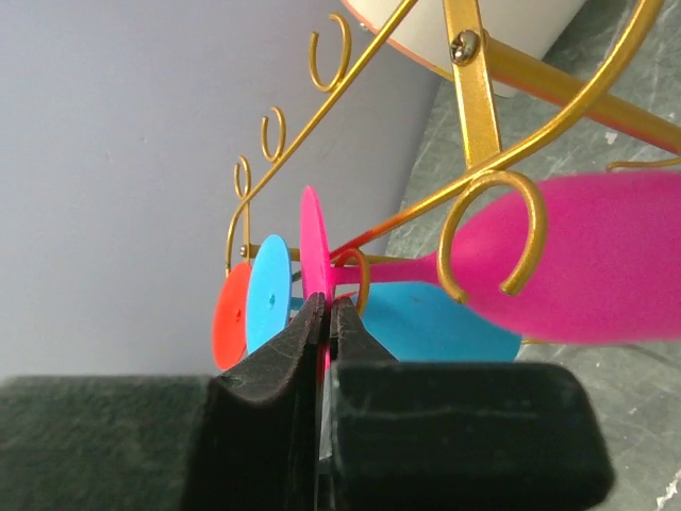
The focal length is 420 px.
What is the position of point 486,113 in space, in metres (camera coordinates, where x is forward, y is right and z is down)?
(0.112, 0.037, -0.037)

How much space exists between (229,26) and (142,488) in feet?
2.10

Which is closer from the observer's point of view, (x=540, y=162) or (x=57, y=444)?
(x=57, y=444)

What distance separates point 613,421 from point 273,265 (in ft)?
1.14

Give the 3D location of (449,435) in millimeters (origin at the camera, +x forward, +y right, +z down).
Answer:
(31, 8, 14)

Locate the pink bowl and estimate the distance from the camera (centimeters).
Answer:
(596, 261), 16.0 centimeters

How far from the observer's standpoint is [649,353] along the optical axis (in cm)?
35.8

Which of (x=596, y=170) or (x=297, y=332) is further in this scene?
(x=596, y=170)

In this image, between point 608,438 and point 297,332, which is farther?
point 608,438

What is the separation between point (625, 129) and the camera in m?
0.16

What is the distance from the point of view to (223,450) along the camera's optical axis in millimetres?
34

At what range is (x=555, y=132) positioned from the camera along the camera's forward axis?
0.309 ft

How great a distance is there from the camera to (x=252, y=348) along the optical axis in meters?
0.24

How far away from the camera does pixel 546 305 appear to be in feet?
0.55

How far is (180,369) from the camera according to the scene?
72.2 cm

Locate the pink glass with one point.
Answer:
(315,247)

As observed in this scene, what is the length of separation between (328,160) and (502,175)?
23.82 inches

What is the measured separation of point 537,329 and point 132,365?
685mm

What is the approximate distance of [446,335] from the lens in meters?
0.25
